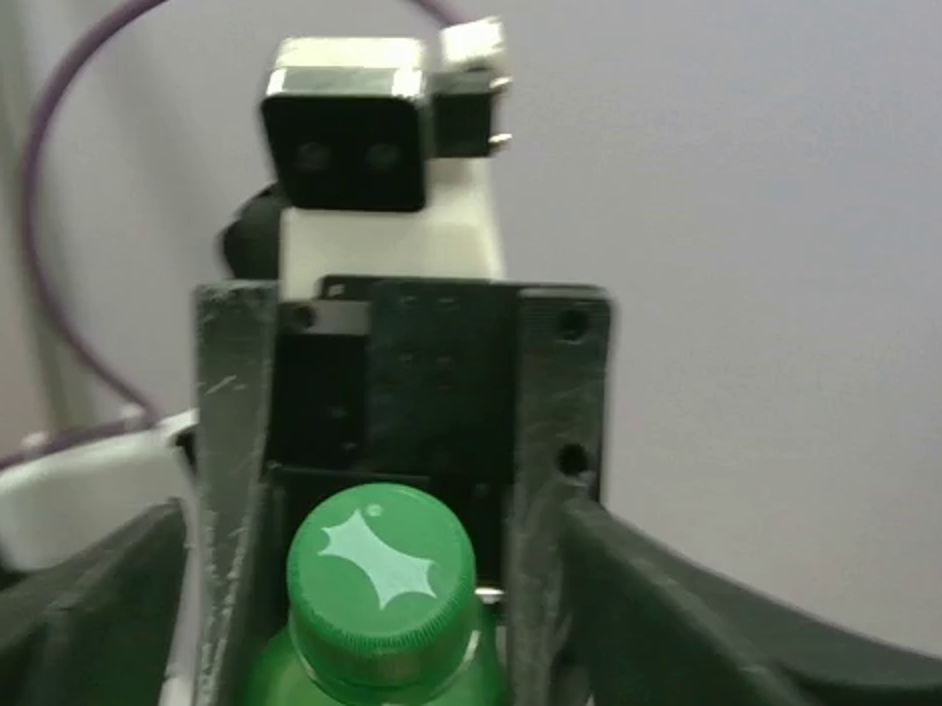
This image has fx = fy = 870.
After applying np.flipud to the image, which would appear higher, the green cap at [381, 551] or the green bottle at [375, 693]?
The green bottle

Turn the image a quarter turn counterclockwise. Which of the green bottle at [375, 693] or the green cap at [381, 551] would then be further left?
The green cap

